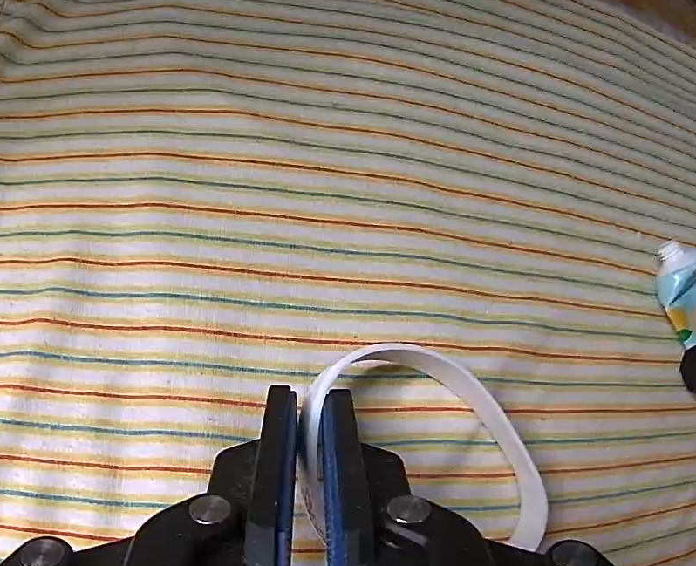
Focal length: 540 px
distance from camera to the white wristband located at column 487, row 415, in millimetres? 143 millimetres, roughly.
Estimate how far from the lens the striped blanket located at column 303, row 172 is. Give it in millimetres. Approximately 162 millimetres.
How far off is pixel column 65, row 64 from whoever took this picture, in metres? That's 0.159 metres.
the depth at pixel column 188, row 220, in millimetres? Pixel column 188, row 220 sits about 147 millimetres away.
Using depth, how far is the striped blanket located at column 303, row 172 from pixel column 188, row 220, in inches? Looks like 1.5 inches.
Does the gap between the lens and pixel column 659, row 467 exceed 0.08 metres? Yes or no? Yes.
